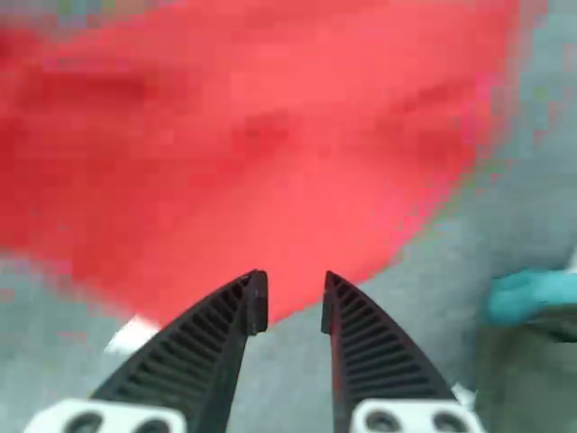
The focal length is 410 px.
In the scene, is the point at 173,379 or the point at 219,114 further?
the point at 219,114

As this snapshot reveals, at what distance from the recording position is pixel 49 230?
0.237 metres

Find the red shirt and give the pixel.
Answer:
(252, 136)

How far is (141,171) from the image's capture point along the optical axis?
0.236 metres

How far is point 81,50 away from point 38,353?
180 millimetres

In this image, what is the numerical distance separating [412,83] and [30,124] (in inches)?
8.21

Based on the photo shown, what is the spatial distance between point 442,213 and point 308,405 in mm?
147

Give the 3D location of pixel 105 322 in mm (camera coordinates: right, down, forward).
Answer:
(-107, 67, 247)

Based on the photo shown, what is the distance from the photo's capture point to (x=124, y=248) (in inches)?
9.46

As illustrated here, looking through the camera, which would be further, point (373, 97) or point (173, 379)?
point (373, 97)

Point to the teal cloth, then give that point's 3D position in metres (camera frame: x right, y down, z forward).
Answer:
(532,298), at (0.135, 0.047, 0.224)

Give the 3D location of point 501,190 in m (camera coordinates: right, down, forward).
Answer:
(0.123, -0.012, 0.233)

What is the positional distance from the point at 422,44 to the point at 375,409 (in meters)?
0.195

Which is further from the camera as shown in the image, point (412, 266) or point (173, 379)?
point (412, 266)

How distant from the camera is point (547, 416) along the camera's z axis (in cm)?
20.7

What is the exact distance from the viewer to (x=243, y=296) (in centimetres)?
11.5

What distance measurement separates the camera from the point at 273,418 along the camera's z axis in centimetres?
26.6

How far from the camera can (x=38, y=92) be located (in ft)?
0.722

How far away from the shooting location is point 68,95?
22.2 cm
